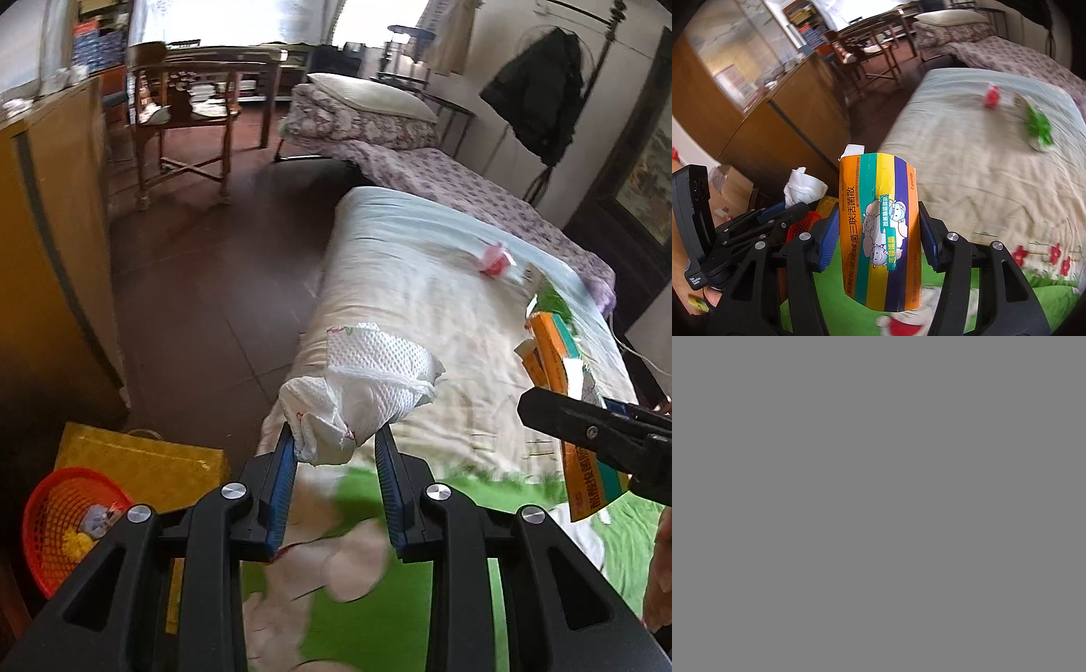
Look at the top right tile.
[request] What distance is the striped orange carton at pixel (879, 232) from the camera at?
[reply] About 83 millimeters.
[request] What is the distance between the camera and the spot at pixel (982, 123)?
[reply] It's 235 millimeters away.
[request] Give me the depth of the spot at pixel (779, 55).
[reply] Its depth is about 767 millimeters.
[request] Tell me the distance from the viewpoint to the spot at pixel (802, 92).
[reply] The depth is 677 millimeters.
[request] Check which of the spot at pixel (980, 200) and the spot at pixel (871, 87) is farther from the camera.
[reply] It would be the spot at pixel (871, 87).
